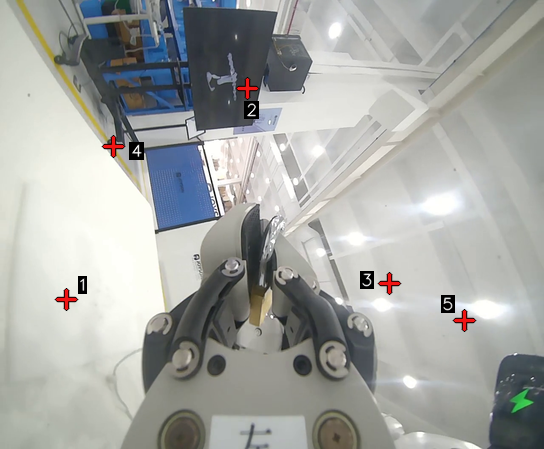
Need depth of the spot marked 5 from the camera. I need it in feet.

16.1 feet.

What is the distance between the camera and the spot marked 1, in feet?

0.8 feet.

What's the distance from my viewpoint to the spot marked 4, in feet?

7.9 feet.

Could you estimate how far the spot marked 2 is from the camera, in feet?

7.7 feet.

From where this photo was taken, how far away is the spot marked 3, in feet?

21.2 feet.

